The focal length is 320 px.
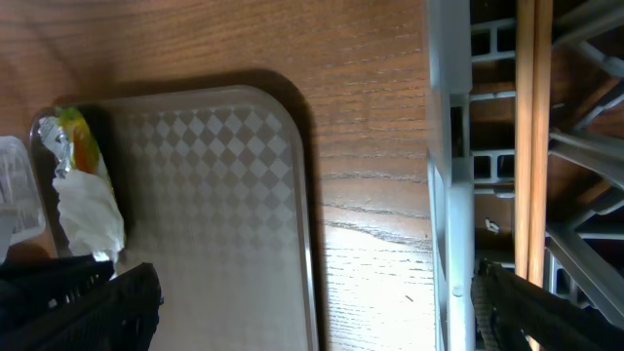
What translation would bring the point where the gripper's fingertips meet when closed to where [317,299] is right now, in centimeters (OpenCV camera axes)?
(0.7, 6.7, 16.1)

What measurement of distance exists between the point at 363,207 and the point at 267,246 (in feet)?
0.283

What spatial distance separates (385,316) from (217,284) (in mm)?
148

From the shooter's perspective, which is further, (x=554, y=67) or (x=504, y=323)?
(x=554, y=67)

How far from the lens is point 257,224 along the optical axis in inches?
10.08

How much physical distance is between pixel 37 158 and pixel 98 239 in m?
0.126

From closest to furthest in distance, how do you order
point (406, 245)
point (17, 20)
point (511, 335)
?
point (511, 335)
point (406, 245)
point (17, 20)

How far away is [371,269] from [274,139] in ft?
0.392

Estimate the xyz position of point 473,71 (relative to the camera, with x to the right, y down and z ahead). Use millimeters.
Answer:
(93, -58, 178)

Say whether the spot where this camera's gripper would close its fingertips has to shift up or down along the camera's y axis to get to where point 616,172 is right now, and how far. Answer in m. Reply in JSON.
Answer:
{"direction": "up", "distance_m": 0.036}

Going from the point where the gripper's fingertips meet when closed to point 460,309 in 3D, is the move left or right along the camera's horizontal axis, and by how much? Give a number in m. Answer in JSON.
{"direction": "right", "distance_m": 0.054}

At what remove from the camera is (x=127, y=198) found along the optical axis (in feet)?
0.994

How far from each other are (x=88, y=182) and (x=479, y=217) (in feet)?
1.016

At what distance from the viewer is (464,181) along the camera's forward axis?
4.09 inches

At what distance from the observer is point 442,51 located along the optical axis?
0.097m

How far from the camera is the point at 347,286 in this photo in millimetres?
244

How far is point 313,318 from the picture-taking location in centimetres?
25.5

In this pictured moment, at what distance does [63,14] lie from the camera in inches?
11.12

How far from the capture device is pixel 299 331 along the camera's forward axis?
10.44 inches

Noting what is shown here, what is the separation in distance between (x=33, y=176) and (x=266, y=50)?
0.310 meters

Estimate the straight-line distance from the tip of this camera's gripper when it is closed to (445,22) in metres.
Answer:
0.091

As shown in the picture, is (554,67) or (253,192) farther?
(253,192)

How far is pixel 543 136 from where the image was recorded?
15.1 centimetres

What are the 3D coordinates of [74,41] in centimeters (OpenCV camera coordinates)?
(-21.4, -12.1, 28.5)

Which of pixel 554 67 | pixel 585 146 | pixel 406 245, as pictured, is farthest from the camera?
pixel 406 245

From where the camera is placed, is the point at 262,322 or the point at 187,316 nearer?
the point at 262,322

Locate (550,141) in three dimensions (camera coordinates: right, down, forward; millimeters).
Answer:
(125, -17, 163)
